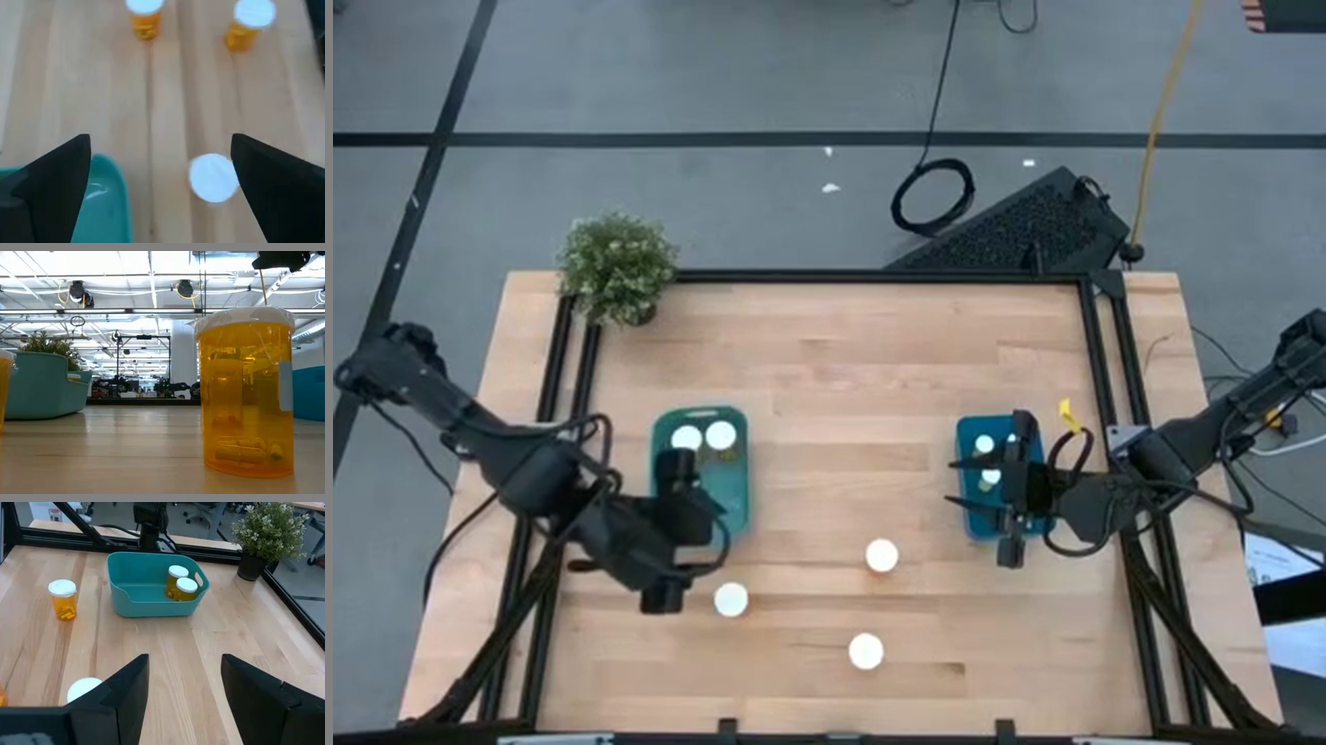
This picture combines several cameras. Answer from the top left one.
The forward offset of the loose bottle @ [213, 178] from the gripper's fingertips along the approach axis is 10.5cm.
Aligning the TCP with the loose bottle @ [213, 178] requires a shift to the right.
